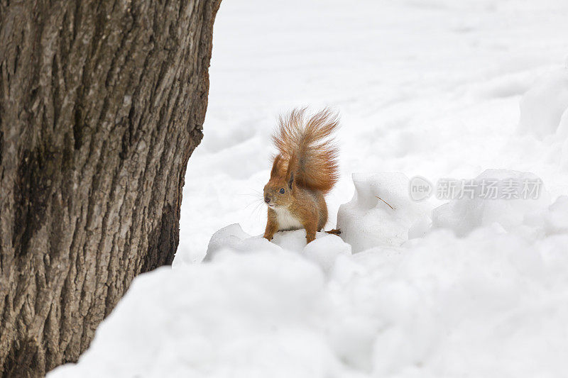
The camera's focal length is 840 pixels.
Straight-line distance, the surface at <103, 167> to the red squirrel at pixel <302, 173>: 2.1 feet.
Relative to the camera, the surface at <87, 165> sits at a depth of 4.6 feet.
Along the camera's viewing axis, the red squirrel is 6.4 feet out.
